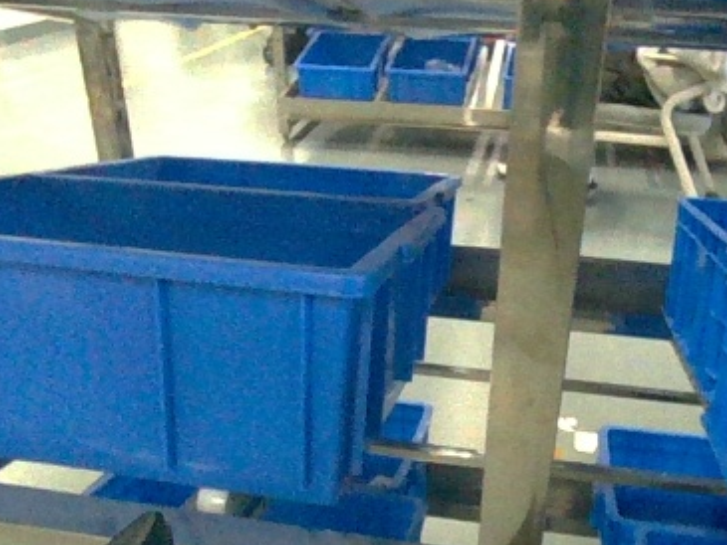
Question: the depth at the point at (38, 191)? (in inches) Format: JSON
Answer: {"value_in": 36.3}

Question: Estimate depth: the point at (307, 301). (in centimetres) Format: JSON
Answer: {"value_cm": 51.5}

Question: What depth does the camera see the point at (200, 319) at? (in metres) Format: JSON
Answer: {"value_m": 0.539}

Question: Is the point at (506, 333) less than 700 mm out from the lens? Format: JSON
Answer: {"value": true}

